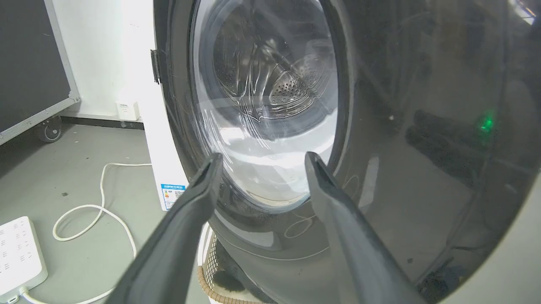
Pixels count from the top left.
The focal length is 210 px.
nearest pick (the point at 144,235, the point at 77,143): The point at 144,235
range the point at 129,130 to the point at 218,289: 96.4 cm
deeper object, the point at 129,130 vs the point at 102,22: The point at 129,130
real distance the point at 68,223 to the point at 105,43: 74.8 cm
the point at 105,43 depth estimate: 87.4 cm
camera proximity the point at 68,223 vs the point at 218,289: The point at 218,289
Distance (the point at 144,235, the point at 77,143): 69.9 cm
